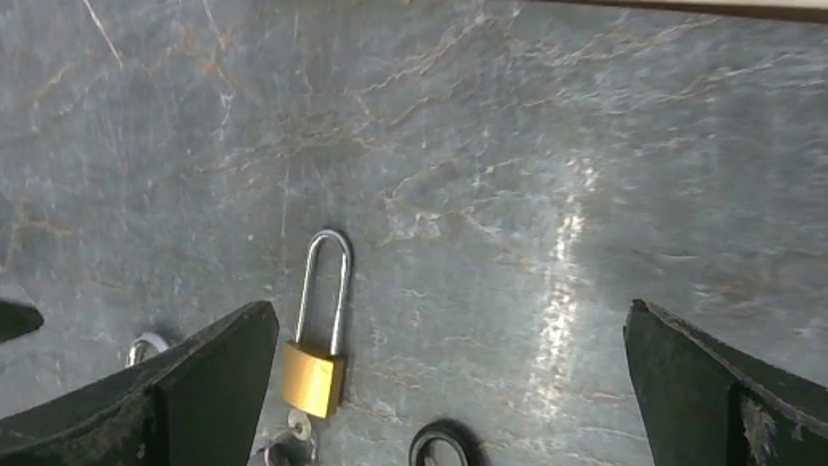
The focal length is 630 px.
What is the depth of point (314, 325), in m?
0.284
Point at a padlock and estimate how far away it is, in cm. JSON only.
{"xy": [313, 373], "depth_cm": 27.0}
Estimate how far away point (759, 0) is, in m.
0.173
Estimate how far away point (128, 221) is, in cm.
35.7
